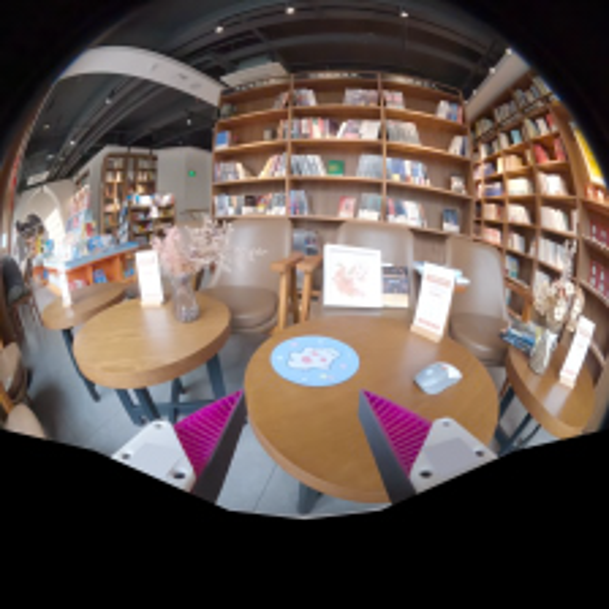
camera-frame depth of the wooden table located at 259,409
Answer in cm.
39.0 cm.
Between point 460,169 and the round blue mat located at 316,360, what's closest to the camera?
The round blue mat located at 316,360.
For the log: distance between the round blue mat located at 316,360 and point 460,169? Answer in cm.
242.5 cm.
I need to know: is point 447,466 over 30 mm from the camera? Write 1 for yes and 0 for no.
1
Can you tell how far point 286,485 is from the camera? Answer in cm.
64.1 cm.
